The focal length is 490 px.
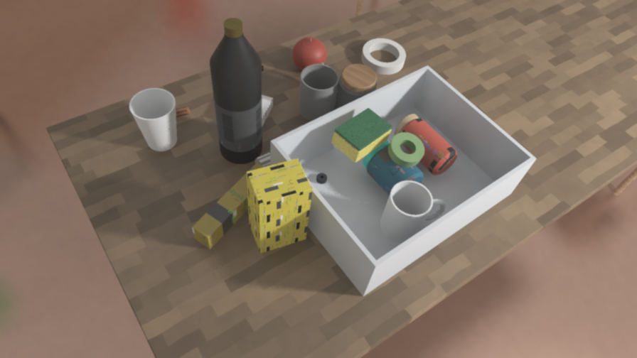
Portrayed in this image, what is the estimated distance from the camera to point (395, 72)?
1.20 metres

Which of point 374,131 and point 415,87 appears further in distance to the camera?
point 415,87

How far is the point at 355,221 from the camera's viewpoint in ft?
3.08

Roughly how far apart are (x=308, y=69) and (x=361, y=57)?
0.22m

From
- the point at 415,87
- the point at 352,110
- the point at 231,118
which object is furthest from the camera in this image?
the point at 415,87

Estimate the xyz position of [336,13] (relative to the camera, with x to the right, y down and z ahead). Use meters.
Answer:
(0.101, -0.925, 2.730)

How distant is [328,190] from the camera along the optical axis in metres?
0.98

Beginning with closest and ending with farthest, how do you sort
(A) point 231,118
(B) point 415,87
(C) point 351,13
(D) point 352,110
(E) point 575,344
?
1. (A) point 231,118
2. (D) point 352,110
3. (B) point 415,87
4. (E) point 575,344
5. (C) point 351,13

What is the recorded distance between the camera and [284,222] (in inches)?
32.64

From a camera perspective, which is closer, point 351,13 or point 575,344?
point 575,344

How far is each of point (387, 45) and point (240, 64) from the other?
1.801ft

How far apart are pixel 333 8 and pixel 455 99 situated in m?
1.92

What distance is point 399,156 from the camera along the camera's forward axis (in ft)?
3.00

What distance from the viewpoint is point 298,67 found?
115.6cm

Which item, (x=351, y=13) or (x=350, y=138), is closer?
(x=350, y=138)

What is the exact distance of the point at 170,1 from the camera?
266.3cm

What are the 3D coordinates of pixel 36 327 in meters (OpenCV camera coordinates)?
(-0.927, 0.487, 1.604)

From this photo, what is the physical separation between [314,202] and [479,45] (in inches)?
29.23

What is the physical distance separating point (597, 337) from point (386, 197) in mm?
1277

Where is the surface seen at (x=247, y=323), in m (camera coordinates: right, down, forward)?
(-0.119, 0.240, 0.810)

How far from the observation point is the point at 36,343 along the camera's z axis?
5.166ft

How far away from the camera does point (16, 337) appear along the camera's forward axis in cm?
157.9

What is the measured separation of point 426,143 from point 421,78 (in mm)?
160
